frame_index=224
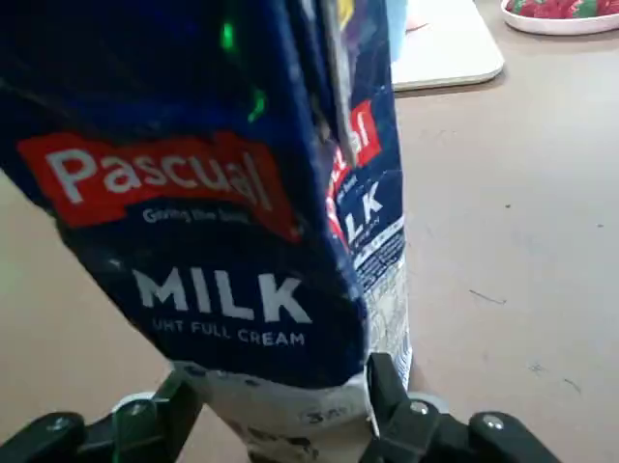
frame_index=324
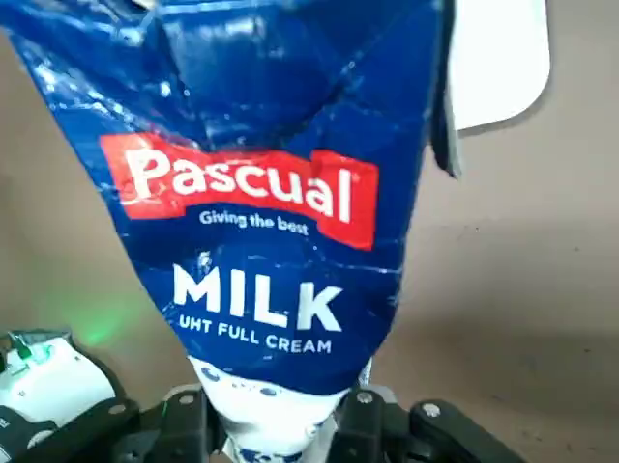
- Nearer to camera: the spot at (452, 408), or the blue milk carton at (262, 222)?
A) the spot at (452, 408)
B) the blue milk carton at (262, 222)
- B
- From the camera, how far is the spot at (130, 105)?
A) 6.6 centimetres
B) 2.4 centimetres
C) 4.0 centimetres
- A
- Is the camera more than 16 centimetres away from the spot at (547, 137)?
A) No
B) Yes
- B
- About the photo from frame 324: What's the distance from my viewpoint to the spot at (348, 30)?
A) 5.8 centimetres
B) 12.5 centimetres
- A
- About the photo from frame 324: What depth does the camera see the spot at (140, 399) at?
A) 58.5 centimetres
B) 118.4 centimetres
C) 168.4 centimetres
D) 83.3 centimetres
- A
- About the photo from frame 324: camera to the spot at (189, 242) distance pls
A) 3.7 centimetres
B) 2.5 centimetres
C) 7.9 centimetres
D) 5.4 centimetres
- C
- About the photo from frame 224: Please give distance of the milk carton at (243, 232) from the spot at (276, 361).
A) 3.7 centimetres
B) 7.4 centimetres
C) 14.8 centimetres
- A
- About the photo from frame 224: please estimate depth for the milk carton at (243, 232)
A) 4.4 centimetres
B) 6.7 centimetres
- B
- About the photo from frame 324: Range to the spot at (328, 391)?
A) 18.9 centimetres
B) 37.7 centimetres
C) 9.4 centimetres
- C
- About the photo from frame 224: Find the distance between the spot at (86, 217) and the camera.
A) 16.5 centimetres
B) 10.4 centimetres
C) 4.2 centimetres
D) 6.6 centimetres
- D
